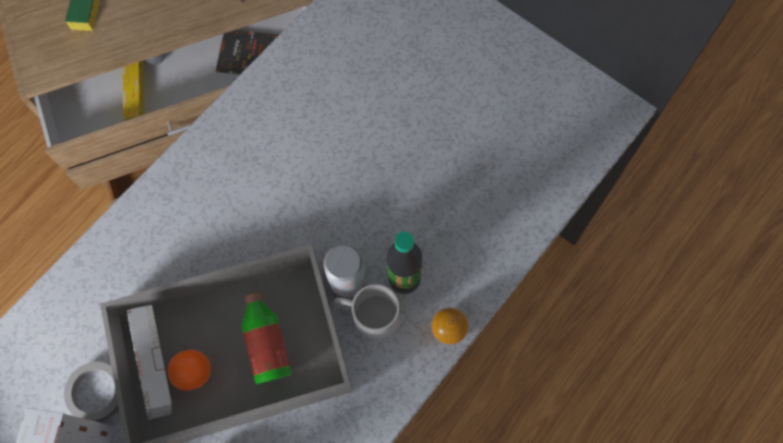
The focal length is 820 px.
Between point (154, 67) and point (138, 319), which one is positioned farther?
point (154, 67)

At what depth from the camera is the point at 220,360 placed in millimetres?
1462

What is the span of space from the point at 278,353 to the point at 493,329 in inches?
43.34

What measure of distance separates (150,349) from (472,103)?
0.76m

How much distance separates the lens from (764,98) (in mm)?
2598

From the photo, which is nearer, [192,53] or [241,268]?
[241,268]

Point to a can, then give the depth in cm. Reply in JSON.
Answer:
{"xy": [344, 269], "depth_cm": 138.9}

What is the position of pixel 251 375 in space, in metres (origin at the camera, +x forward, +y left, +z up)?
(1.453, 0.247, -0.272)

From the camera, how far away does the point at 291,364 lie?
1.46 m

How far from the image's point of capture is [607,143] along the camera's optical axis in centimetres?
158.8

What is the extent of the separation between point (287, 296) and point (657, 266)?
1.35 meters

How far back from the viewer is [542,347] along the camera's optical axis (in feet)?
7.73

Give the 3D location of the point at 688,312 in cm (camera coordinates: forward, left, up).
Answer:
(238.1, -86.0, -26.4)

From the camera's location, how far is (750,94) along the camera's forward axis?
2.60m

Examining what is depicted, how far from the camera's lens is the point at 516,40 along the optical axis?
1.67 m

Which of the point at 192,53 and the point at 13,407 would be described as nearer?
the point at 13,407

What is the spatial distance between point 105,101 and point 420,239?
1009 millimetres

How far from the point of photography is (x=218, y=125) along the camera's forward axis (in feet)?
5.30
